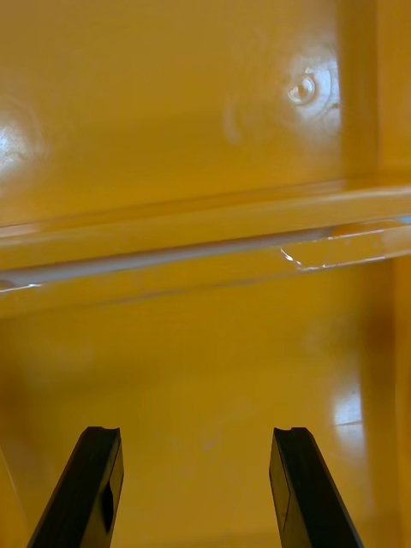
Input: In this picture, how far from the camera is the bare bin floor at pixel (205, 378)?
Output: 9.6 inches
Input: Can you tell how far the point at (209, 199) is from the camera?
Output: 8.3 inches
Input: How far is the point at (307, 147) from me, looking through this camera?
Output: 8.2 inches
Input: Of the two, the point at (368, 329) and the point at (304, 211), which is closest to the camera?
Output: the point at (304, 211)
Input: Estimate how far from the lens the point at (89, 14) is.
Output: 7.5 inches
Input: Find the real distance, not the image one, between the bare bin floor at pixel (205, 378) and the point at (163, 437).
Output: 2.3 inches
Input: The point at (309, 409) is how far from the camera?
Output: 9.9 inches
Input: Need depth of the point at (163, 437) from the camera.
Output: 10.0 inches
